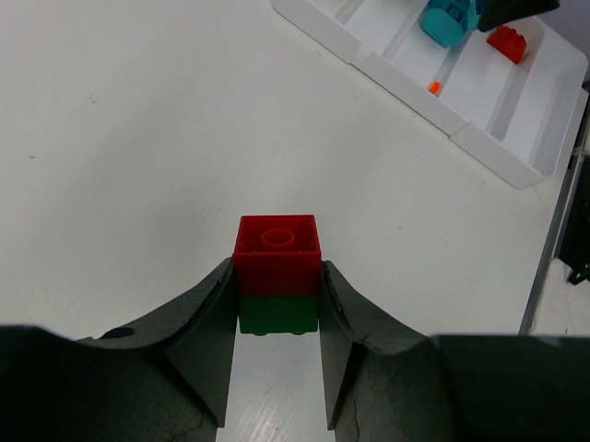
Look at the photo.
How far apart are the spot at (503, 236) and the spot at (312, 232) in real space, point to point, in centimetres?
Answer:
42.3 centimetres
Camera-wise, the spot at (387, 375) or the spot at (548, 263), which is closer?
Answer:
the spot at (387, 375)
Between the spot at (312, 232) and the spot at (384, 168), which is at greater depth?
Answer:
the spot at (384, 168)
If I'm looking through this camera, how far away is the spot at (503, 236), in centimetres?
Answer:
47.2 centimetres
The spot at (365, 72) vs the spot at (41, 47): is the first one farther from the camera? (Y/N)
Answer:
Y
Taking depth into account, what's the distance between the spot at (384, 168) and the spot at (548, 263), in centimetres?
Answer:
26.1 centimetres
